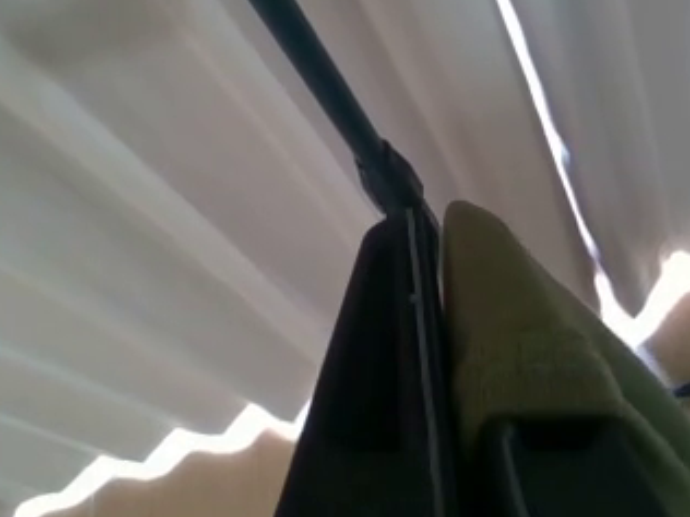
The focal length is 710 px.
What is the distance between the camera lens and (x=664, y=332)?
114.0 centimetres

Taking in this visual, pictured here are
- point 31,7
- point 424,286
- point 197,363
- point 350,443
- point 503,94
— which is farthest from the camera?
point 197,363

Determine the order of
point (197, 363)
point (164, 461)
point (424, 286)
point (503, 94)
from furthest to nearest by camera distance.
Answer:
point (164, 461)
point (197, 363)
point (503, 94)
point (424, 286)

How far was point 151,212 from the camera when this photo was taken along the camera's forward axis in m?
0.866

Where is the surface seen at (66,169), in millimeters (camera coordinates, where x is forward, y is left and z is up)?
(800, 302, 98)

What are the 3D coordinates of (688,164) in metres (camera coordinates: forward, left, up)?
(0.922, -0.453, 0.124)

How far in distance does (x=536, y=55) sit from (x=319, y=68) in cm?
41.4

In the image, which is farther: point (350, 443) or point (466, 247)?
point (466, 247)

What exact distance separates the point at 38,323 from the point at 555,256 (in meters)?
0.739

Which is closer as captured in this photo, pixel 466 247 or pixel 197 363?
pixel 466 247

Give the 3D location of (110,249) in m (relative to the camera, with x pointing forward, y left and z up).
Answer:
(0.925, 0.295, 0.011)

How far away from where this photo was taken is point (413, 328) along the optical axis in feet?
0.311

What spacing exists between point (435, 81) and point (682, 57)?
0.270 meters

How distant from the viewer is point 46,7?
0.610 m

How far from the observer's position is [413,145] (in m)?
0.849

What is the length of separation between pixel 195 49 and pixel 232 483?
952 millimetres

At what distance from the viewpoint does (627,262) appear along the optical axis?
42.21 inches

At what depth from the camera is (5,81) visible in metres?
0.673

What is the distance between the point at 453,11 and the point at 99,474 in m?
1.243

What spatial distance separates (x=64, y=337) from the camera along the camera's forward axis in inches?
41.65

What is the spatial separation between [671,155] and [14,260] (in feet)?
2.747

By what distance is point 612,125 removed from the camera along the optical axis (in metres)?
0.833

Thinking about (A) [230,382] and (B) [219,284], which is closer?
(B) [219,284]
